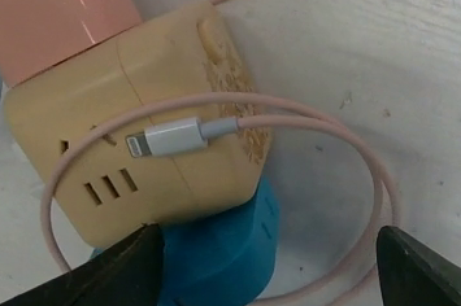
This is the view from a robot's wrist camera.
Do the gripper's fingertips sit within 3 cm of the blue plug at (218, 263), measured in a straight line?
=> Yes.
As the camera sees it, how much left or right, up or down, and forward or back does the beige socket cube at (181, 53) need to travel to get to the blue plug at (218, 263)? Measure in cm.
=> Right: 0.8 cm, down: 5.6 cm and forward: 1.6 cm.
